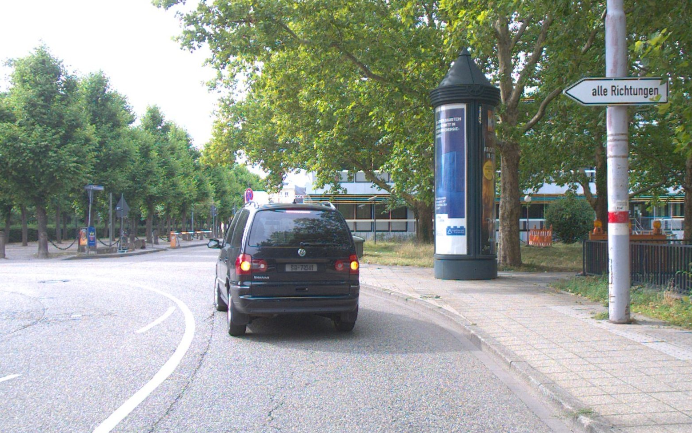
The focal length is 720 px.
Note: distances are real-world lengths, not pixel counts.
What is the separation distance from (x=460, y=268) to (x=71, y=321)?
8.81m

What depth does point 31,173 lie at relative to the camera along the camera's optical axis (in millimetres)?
34157

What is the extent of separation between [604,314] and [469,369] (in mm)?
3485

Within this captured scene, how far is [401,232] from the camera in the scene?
56024mm

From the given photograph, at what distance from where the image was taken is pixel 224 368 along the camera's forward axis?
24.9 feet

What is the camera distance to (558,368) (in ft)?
22.6

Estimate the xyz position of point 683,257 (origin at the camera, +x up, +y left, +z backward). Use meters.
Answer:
(-0.72, -6.24, -13.08)

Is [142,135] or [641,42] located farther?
[142,135]

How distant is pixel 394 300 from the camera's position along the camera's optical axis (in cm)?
1396

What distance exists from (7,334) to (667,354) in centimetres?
854

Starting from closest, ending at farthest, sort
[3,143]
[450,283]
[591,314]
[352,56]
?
[591,314]
[450,283]
[352,56]
[3,143]

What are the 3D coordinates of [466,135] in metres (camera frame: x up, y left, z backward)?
(1.81, -2.85, -16.85)

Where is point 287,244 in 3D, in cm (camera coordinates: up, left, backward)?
(-34, 72, -899)

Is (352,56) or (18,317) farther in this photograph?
(352,56)

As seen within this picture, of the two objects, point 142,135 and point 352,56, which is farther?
point 142,135

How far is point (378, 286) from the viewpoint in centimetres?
1542

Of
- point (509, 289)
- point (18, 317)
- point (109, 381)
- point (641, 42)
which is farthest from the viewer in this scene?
point (509, 289)

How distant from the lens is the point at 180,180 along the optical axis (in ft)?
186

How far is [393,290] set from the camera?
14.6 meters

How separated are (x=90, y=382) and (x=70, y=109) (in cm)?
3103

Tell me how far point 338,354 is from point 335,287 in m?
0.93

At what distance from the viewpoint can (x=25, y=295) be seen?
15576mm

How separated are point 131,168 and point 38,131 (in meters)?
15.1
